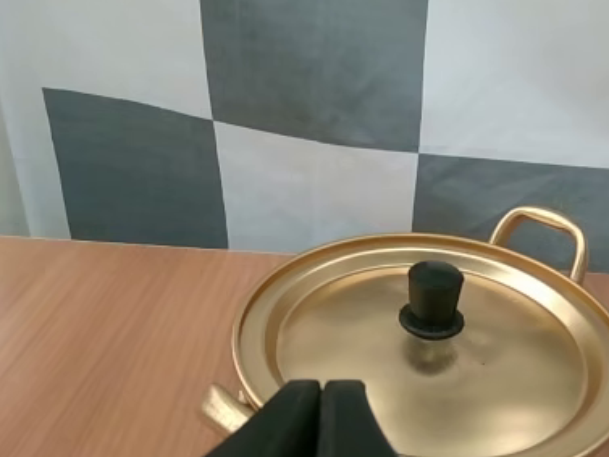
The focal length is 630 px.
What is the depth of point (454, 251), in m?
0.339
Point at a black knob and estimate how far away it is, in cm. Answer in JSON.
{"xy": [433, 317], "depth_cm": 26.1}
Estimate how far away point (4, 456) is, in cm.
28.5
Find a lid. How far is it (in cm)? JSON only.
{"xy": [498, 373], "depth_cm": 24.9}
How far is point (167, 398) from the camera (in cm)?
32.5
